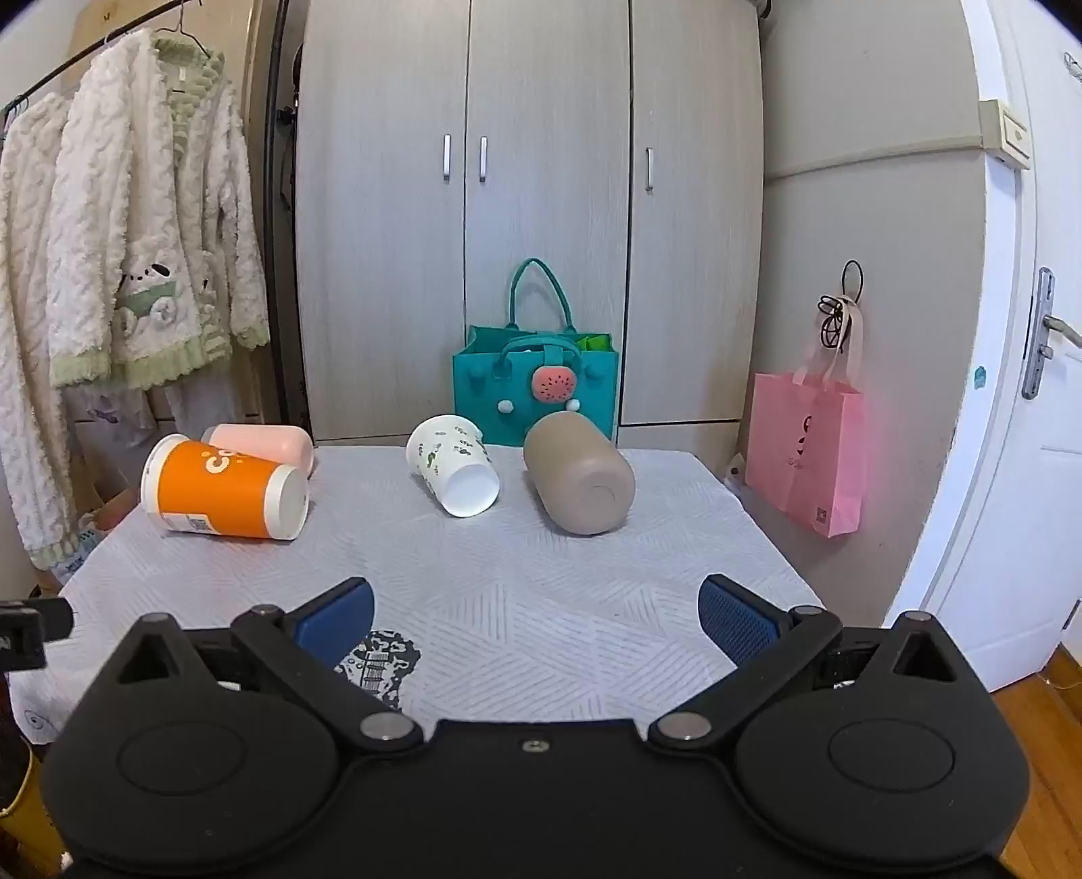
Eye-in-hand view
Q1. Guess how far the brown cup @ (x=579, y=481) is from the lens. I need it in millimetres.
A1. Approximately 379 millimetres.

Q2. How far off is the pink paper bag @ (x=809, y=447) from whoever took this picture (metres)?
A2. About 0.835 metres.

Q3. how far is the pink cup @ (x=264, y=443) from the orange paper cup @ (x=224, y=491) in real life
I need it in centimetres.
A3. Roughly 10.6 centimetres in a straight line.

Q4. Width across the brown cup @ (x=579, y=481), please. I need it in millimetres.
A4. About 73 millimetres, judging by the image.

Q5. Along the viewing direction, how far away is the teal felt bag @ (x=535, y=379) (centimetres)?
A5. The depth is 85.0 centimetres.

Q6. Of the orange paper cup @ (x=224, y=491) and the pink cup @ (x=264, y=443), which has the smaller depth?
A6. The orange paper cup is closer to the camera.

